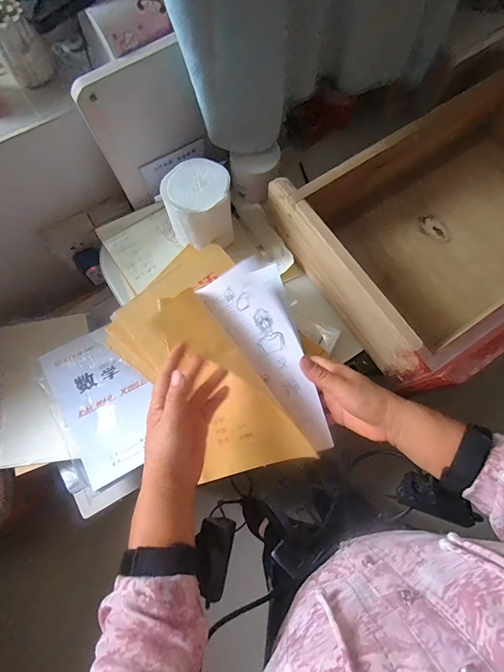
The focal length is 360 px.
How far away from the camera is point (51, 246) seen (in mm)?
635

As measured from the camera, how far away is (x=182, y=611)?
11.98 inches

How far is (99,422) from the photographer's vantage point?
0.62 metres

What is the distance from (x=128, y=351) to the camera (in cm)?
49.4

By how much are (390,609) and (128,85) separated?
1.937ft

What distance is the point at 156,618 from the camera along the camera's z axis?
288 millimetres

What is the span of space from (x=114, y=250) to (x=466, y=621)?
58.6 centimetres

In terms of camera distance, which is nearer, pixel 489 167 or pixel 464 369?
pixel 464 369

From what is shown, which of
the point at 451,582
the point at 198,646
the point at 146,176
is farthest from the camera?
the point at 146,176

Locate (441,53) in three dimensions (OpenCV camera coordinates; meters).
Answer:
(0.287, -0.429, 0.546)

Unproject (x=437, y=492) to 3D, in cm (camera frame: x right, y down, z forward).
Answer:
(19.0, 16.0, 37.0)

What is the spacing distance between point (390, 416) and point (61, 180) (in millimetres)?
604

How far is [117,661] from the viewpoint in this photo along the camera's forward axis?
0.888ft

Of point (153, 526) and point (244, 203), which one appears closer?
point (153, 526)

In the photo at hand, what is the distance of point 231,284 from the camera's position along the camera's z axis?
0.48m

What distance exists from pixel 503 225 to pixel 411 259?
7.17 inches

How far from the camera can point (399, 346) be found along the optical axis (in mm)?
442

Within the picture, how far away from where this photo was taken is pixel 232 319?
1.606 feet

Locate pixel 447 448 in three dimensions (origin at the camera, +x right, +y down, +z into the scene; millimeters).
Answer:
(190, 109, 349)

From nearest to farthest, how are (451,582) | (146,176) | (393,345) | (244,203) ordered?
(451,582) → (393,345) → (146,176) → (244,203)

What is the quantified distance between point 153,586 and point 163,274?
1.238 ft

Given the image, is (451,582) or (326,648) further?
(451,582)

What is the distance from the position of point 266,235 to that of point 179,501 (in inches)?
16.74
